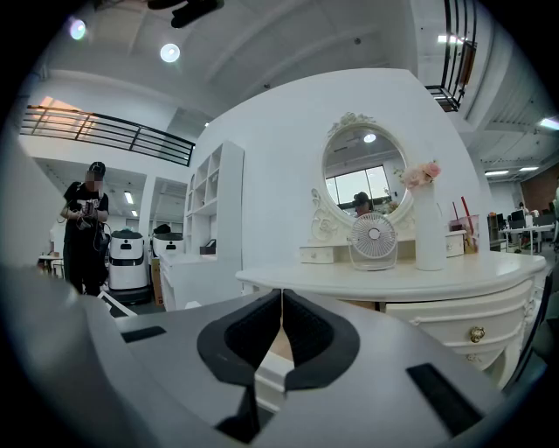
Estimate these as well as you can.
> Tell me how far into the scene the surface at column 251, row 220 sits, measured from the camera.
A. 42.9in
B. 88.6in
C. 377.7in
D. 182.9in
A
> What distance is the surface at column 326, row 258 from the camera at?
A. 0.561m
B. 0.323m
A
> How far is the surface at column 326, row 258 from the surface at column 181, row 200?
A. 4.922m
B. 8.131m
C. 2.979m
A
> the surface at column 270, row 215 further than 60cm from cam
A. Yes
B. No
A
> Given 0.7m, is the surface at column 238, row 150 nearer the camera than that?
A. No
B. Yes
A
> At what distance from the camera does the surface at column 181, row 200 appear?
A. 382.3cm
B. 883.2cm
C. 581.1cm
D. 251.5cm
A
